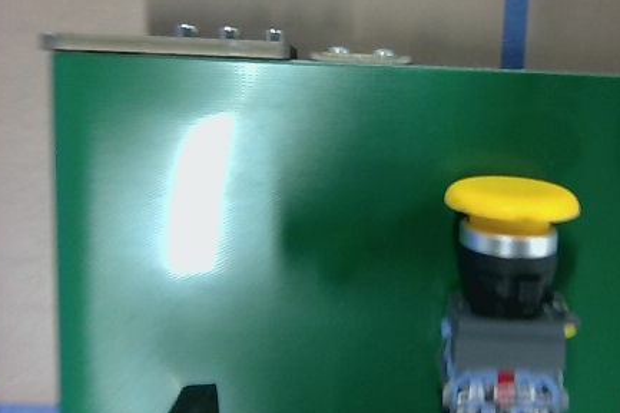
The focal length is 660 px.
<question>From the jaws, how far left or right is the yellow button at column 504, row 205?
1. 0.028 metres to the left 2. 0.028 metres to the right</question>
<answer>2</answer>
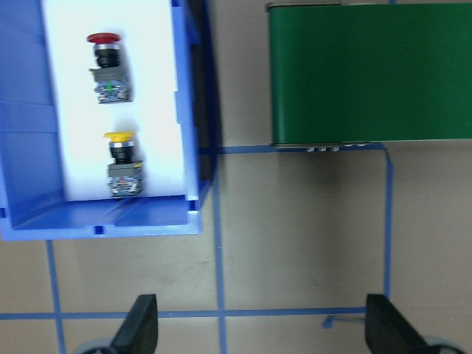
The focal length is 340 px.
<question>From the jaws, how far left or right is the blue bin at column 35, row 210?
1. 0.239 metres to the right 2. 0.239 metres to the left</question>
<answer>2</answer>
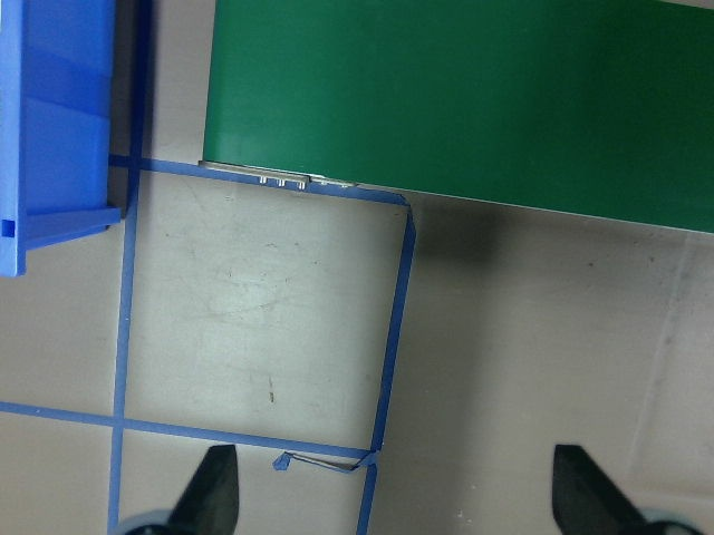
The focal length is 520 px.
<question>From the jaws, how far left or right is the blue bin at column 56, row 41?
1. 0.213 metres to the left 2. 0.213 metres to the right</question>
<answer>1</answer>
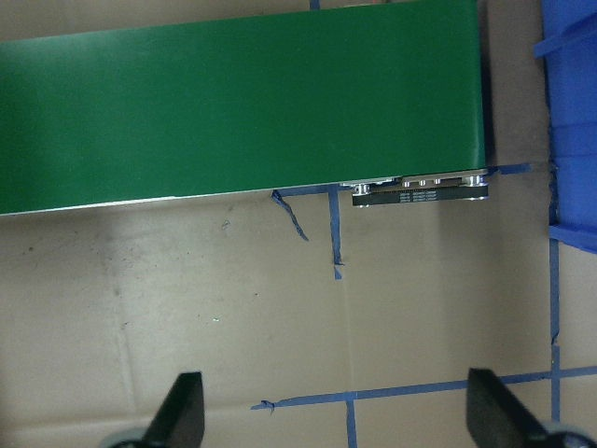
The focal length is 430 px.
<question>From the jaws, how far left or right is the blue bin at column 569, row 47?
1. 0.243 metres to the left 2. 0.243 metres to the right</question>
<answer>2</answer>
